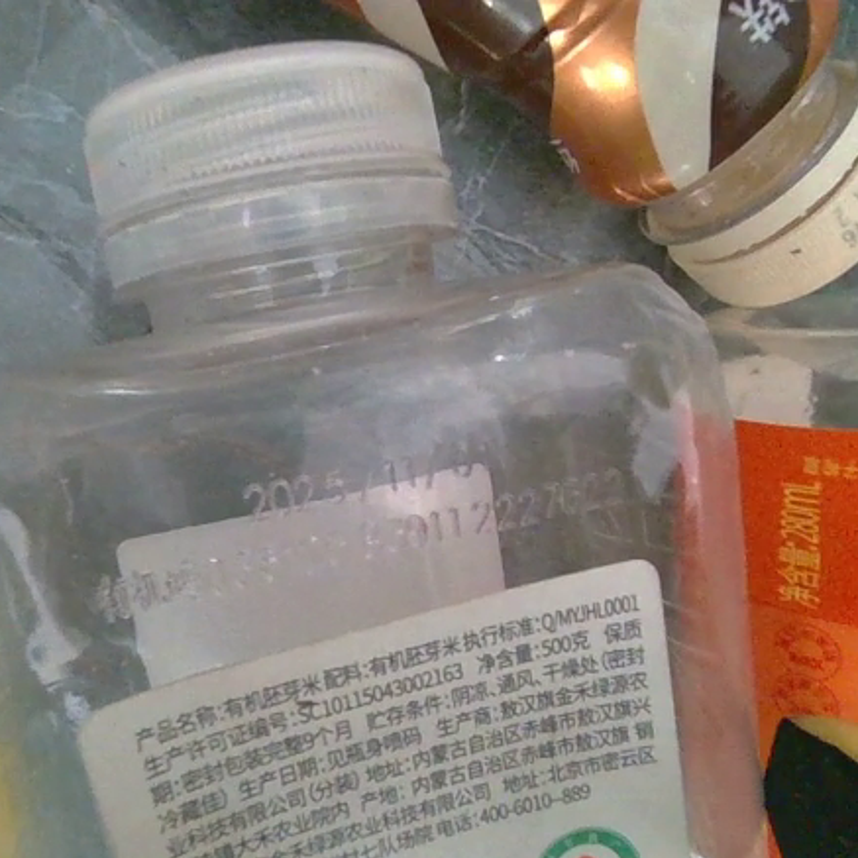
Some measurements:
Q1. Taking the white cap at pixel (268,148) as the reference point, is the orange-tinted bottle at pixel (707,112) to the right or to the left in the picture?
A1. right

Q2. If the gripper has to avoid the orange-tinted bottle at pixel (707,112), which way should it move vertically in the image, up or down?
A2. down

Q3. which way vertically in the image should the gripper go to move toward the white cap at pixel (268,148), down or up?
A3. up

